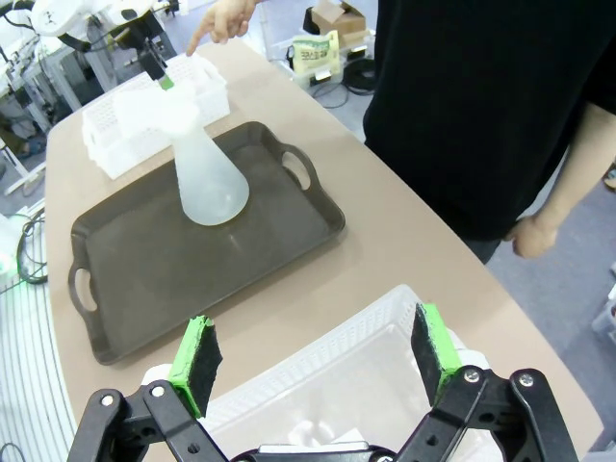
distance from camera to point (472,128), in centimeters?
It's about 41.7 centimeters away.
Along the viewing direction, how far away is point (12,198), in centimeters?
That's 195.4 centimeters.
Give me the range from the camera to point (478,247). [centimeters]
That's 58.7 centimeters.
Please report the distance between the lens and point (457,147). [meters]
Approximately 0.456 meters.
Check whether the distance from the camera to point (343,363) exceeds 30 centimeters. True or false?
True
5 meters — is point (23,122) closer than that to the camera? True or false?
True
